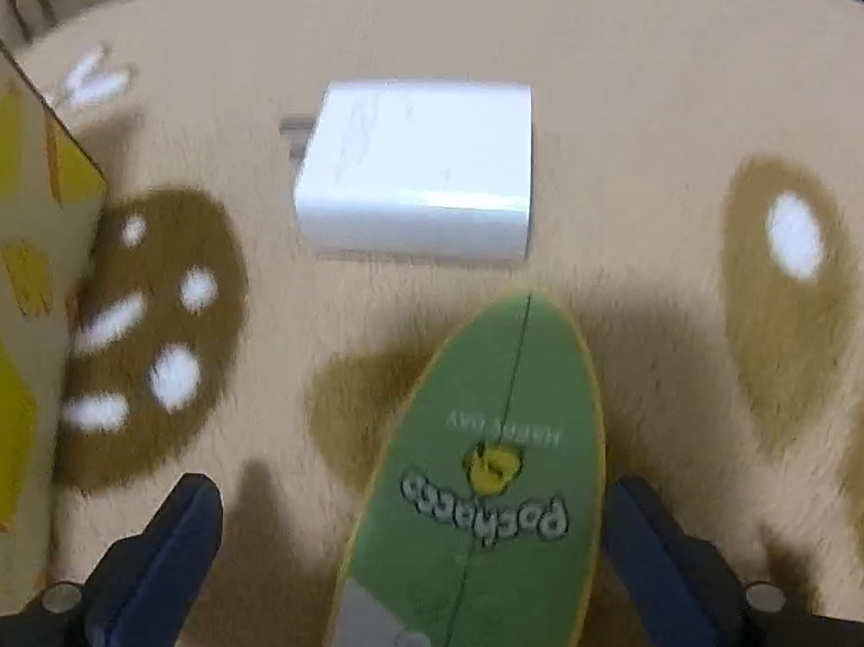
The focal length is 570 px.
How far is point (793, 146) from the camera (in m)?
0.153
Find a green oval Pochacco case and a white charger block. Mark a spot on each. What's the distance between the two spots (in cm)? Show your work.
Green oval Pochacco case: at (470, 547), depth ≈ 11.7 cm
White charger block: at (420, 171), depth ≈ 14.0 cm
Difference in the image plane ≈ 8.9 cm
Depth difference = 14.0 - 11.7 = 2.3 cm
Distance = √(difference in the image plane² + depth difference²) = √(8.9² + 2.3²) = 9.2 cm
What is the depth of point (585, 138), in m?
0.169
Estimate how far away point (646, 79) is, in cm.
17.8
